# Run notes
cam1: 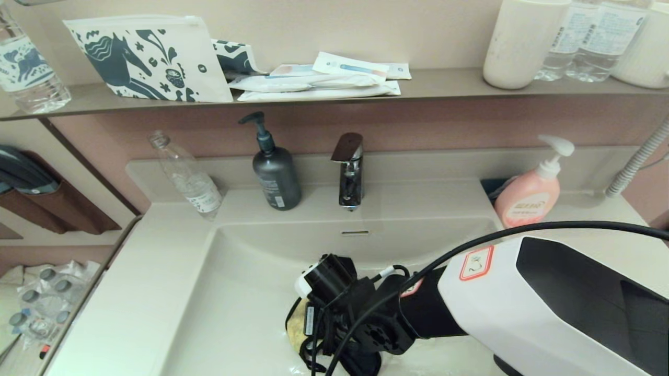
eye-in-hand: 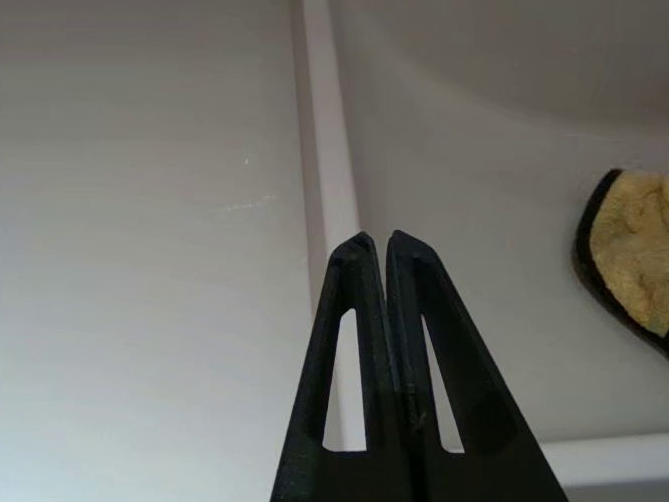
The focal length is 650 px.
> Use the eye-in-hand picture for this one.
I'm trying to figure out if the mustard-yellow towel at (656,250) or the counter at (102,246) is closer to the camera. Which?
The counter
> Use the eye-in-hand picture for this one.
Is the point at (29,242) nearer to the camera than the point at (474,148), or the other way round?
The point at (29,242)
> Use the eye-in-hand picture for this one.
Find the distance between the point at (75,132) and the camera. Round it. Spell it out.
Thirty-eight centimetres
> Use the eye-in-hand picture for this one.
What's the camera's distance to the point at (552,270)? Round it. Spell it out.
Forty-two centimetres
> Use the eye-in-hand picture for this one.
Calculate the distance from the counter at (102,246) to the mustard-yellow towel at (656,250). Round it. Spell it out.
Thirty-two centimetres
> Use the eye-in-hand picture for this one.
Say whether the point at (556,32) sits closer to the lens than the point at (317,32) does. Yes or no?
No
